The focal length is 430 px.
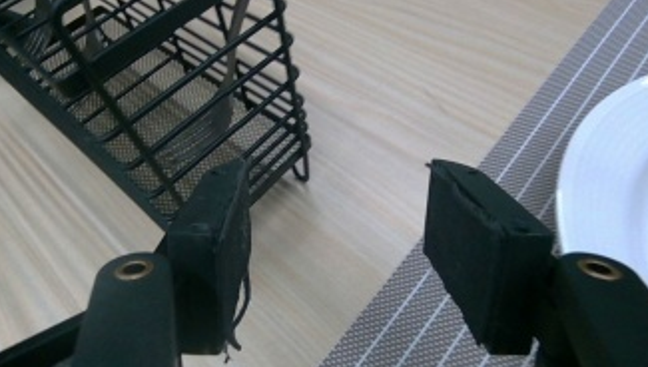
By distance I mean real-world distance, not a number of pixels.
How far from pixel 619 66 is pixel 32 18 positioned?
0.391 m

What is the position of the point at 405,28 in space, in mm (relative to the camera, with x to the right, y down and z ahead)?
(57, -108, 300)

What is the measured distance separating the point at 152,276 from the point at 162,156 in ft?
0.657

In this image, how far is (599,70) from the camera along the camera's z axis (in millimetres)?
267

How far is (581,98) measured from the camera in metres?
0.256

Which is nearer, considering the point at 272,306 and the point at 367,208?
the point at 272,306

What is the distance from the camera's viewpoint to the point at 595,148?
0.196m

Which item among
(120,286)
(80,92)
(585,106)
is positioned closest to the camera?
(120,286)

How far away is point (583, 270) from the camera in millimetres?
68

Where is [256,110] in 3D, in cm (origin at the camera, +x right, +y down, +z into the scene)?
(-2.7, -2.9, 17.0)

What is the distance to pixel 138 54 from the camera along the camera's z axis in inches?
4.42

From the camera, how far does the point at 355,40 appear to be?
297mm

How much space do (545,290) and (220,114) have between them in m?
0.221

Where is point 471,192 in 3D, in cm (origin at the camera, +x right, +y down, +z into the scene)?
(2.8, 0.2, 8.4)

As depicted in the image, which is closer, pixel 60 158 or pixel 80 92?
pixel 80 92

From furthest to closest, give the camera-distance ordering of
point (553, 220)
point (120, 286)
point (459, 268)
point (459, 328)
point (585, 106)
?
1. point (585, 106)
2. point (553, 220)
3. point (459, 328)
4. point (459, 268)
5. point (120, 286)

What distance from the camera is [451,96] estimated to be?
0.865 ft

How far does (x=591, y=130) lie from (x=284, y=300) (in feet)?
0.523

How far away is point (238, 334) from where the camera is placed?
0.197 metres

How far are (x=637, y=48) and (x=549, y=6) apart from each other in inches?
2.42

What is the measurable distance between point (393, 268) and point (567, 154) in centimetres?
9.1

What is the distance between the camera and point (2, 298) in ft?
0.695

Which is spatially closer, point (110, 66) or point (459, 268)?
point (459, 268)
